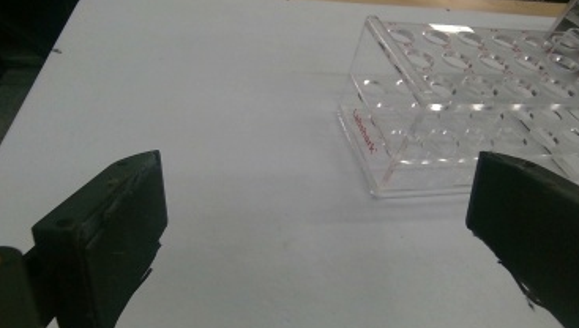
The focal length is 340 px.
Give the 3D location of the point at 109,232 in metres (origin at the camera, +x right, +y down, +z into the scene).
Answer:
(-0.035, 0.013, 0.065)

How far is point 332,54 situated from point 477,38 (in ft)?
0.42

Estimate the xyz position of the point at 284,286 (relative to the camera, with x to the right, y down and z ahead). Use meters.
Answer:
(-0.002, 0.058, 0.162)

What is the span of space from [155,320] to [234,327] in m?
0.03

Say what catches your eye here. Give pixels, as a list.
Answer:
- empty clear rack (491,106)

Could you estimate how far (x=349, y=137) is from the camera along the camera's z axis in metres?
0.23

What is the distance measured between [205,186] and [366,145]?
0.327 feet

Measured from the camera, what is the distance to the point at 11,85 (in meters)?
1.20

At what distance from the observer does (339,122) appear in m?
0.25

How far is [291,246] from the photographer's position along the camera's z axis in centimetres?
17.6

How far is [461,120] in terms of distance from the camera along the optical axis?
186 mm

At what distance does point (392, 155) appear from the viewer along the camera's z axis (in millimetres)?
184

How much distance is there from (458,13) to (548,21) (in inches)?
5.00

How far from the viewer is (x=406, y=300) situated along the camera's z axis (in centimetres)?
16.7

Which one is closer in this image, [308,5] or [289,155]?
[289,155]

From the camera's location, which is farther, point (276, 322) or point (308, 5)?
point (308, 5)

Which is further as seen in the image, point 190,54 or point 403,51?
point 190,54

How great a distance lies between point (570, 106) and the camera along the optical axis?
179mm
